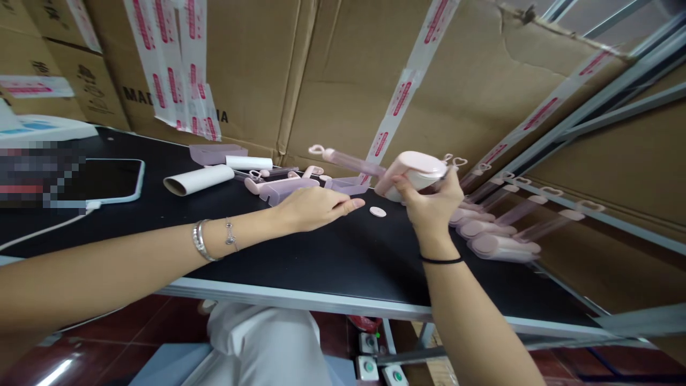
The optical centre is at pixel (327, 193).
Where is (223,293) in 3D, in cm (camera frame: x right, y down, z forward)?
(-10.7, 13.7, 17.4)

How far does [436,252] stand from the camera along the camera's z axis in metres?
0.211

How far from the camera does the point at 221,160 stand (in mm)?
376

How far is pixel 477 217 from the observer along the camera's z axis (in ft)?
1.414

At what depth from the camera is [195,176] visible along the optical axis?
27.9 cm

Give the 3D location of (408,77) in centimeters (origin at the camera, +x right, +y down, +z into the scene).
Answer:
(16.6, -31.3, 35.2)

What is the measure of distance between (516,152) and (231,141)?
766 mm

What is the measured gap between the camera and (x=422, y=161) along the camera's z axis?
0.196 metres

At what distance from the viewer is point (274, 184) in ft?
0.993

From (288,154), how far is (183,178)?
0.266 meters

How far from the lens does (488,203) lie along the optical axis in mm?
441

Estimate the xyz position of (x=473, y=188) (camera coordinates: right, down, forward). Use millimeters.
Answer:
(431, -14, 505)

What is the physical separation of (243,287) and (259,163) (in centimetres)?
32.2

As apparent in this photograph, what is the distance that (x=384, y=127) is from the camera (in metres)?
0.425

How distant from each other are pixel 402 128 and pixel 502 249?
0.396 m

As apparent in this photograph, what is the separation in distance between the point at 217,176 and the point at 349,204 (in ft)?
0.845

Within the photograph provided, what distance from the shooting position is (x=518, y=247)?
1.081 ft
